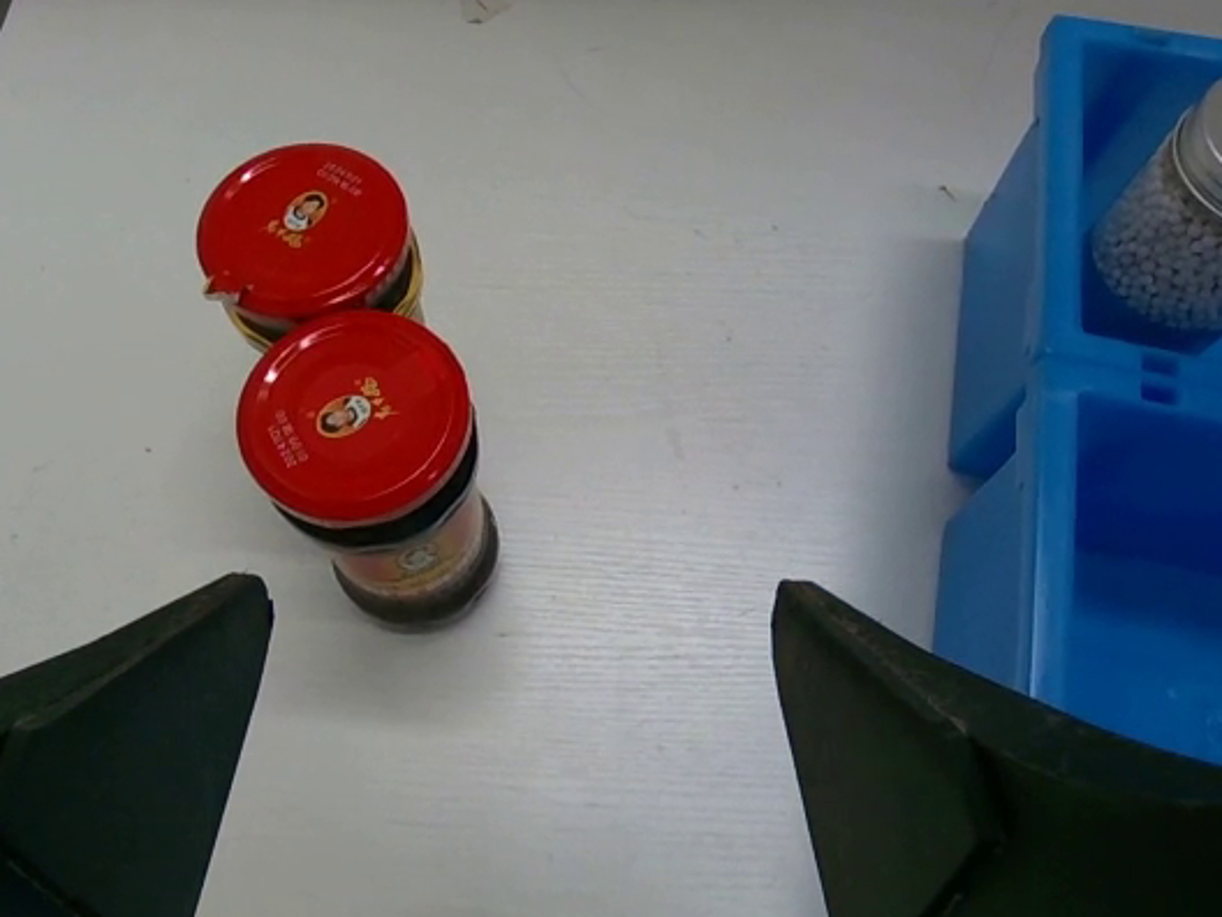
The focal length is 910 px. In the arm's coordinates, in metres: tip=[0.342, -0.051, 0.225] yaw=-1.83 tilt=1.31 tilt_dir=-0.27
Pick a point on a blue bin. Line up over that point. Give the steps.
Blue bin: pixel (1116, 84)
Going straight down, the gripper lands at: (525, 776)
Gap right in the image ~ 0.224 m
Gap up in the image ~ 0.240 m
Image right, in the arm's axes = (cos(yaw), sin(yaw)) = (cos(-1.83), sin(-1.83)) = (-0.256, -0.967)
Image up, in the arm's axes = (-sin(yaw), cos(yaw)) = (0.967, -0.256)
Move = gap right * image right + gap up * image up = 0.224 * (-0.256, -0.967) + 0.240 * (0.967, -0.256) = (0.175, -0.278) m
New position = tip + move = (0.342, -0.051) + (0.175, -0.278) = (0.517, -0.329) m
Distance to move = sqrt(0.175**2 + (-0.278)**2) = 0.328 m
Lined up already (within 0.02 m)? 0.328 >= 0.02, so no
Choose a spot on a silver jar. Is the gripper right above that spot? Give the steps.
Silver jar: pixel (1200, 239)
Going straight down, the gripper lands at: (525, 776)
Gap right in the image ~ 0.205 m
Gap up in the image ~ 0.139 m
Image right, in the arm's axes = (cos(yaw), sin(yaw)) = (cos(-1.83), sin(-1.83)) = (-0.256, -0.967)
Image up, in the arm's axes = (-sin(yaw), cos(yaw)) = (0.967, -0.256)
Move = gap right * image right + gap up * image up = 0.205 * (-0.256, -0.967) + 0.139 * (0.967, -0.256) = (0.082, -0.234) m
New position = tip + move = (0.342, -0.051) + (0.082, -0.234) = (0.424, -0.285) m
Distance to move = sqrt(0.082**2 + (-0.234)**2) = 0.248 m
Lined up (within 0.02 m)? 0.248 >= 0.02, so no
